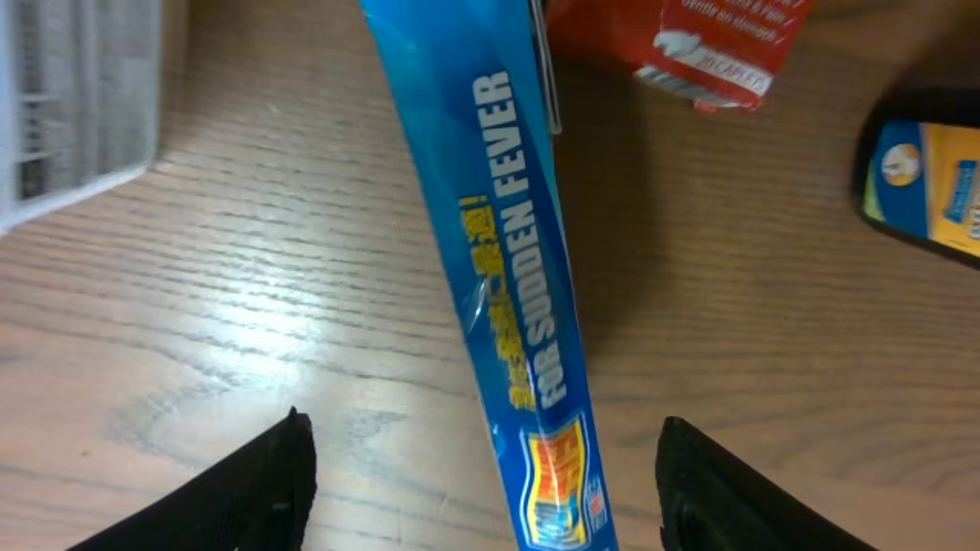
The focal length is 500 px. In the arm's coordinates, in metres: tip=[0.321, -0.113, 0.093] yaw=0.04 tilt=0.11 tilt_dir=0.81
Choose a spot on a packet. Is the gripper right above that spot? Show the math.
Packet: pixel (454, 43)
Spot straight below the gripper: (482, 439)
Offset right in the picture ≈ -0.004 m
Offset up in the picture ≈ 0.071 m
Picture right, in the arm's axes = (cos(yaw), sin(yaw)) = (cos(0.04), sin(0.04)) = (0.999, 0.040)
Picture up, in the arm's axes = (-sin(yaw), cos(yaw)) = (-0.040, 0.999)
Move = offset right × picture right + offset up × picture up = -0.004 × (0.999, 0.040) + 0.071 × (-0.040, 0.999) = (-0.007, 0.071) m
New position = tip + move = (0.321, -0.113) + (-0.007, 0.071) = (0.314, -0.042) m
Distance to move = √((-0.007)² + 0.071²) = 0.071 m
Lined up (within 0.02 m)? 0.071 ≥ 0.02, so no
